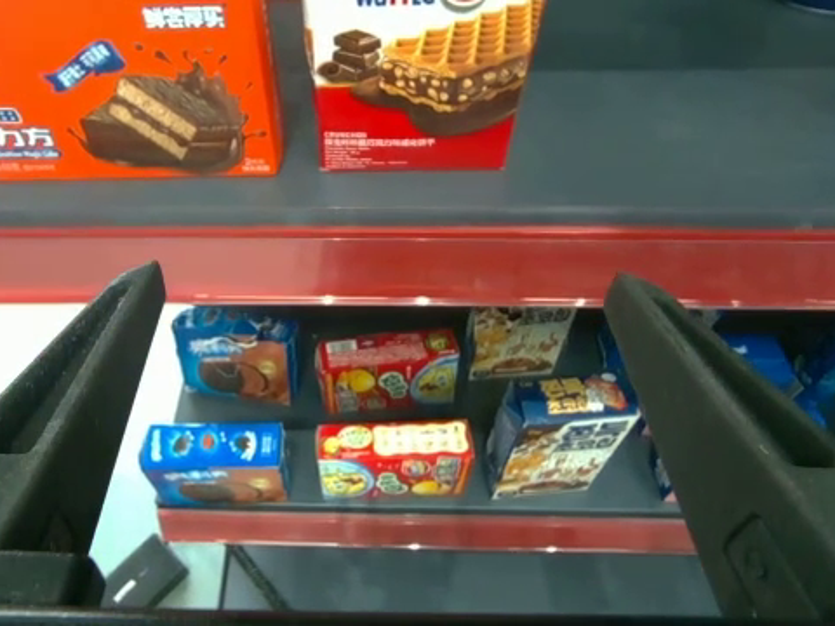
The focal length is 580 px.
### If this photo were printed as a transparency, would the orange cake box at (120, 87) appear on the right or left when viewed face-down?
right

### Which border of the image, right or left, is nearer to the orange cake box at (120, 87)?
left

